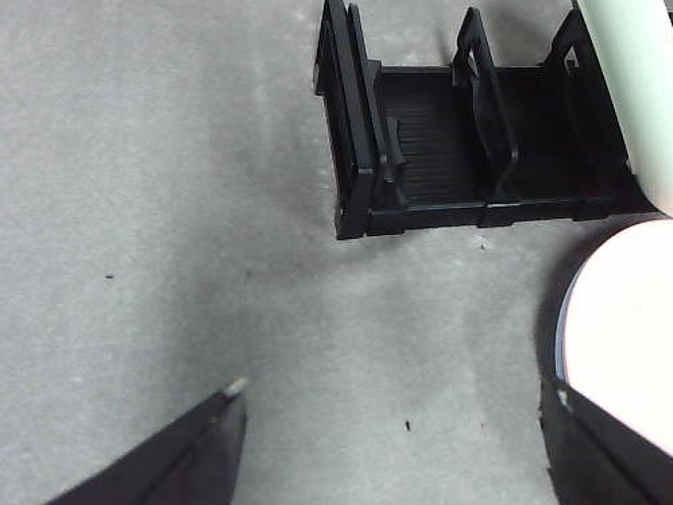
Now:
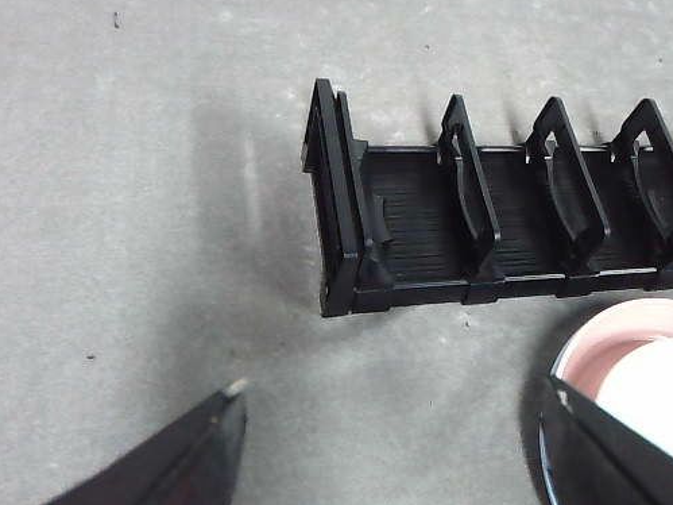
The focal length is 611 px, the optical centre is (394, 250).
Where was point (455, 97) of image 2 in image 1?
[471, 11]
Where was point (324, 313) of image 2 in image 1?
[339, 236]
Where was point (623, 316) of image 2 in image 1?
[638, 241]
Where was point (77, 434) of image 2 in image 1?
[100, 349]
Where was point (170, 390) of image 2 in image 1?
[189, 309]
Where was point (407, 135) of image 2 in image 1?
[421, 56]
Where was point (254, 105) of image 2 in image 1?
[263, 27]
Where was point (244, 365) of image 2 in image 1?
[261, 286]
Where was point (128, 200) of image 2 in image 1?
[140, 123]
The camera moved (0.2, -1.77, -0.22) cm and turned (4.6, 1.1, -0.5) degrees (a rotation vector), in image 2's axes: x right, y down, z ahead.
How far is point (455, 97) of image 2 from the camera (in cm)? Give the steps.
Same point in image 1: (471, 11)
Lens distortion: small
Without the rotation = (471, 11) rotated by (-4.6, -1.1, 0.5) degrees = (459, 67)
Shift in y = 67 − 97 = -30 px
Pixels from centre = 67 − 250 = -183 px
Depth = (focal length × move down − pixels from centre × move ahead) / shift = (611 × (-1.77) − (-183) × (-0.22)) / (-30) = (-1081.47 − 40.26) / (-30) = -1121.73 / (-30) = 37.4 cm
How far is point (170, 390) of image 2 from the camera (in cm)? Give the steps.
Same point in image 1: (189, 309)
Lens distortion: small
Without the rotation = (189, 309) rotated by (-4.6, -1.1, 0.5) degrees = (173, 358)
Shift in y = 358 − 390 = -32 px
Pixels from centre = 358 − 250 = 108 px
Depth = (focal length × move down − pixels from centre × move ahead) / shift = (611 × (-1.77) − 108 × (-0.22)) / (-32) = (-1081.47 − (-23.76)) / (-32) = -1057.71 / (-32) = 33.1 cm
